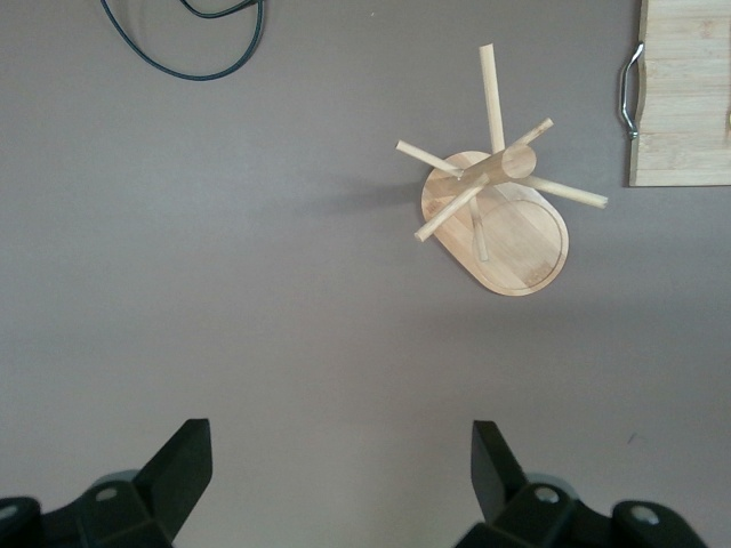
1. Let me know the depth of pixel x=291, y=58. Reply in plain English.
The camera sees pixel x=291, y=58 at a depth of 57.6 cm.
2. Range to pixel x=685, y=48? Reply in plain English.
Measured from the camera, pixel x=685, y=48 is 54.5 cm away.
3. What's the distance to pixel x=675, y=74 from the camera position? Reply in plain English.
The range from the camera to pixel x=675, y=74 is 54.9 cm.
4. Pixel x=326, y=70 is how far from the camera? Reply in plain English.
Measured from the camera, pixel x=326, y=70 is 57.7 cm away.
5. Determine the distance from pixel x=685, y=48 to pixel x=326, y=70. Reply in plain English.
As the crow flies, pixel x=685, y=48 to pixel x=326, y=70 is 45.0 cm.
